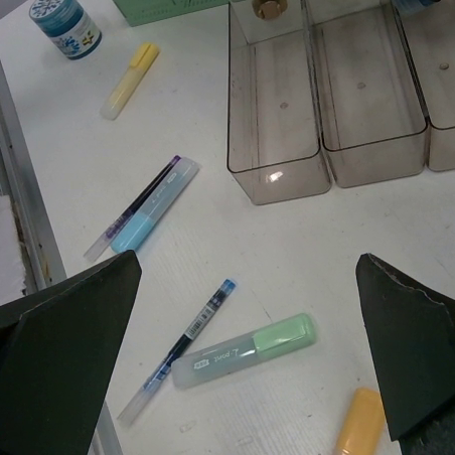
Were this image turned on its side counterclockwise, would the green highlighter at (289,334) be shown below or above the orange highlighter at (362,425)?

below

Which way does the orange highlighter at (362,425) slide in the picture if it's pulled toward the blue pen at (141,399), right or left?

left

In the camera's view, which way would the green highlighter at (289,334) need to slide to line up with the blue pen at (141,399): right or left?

left

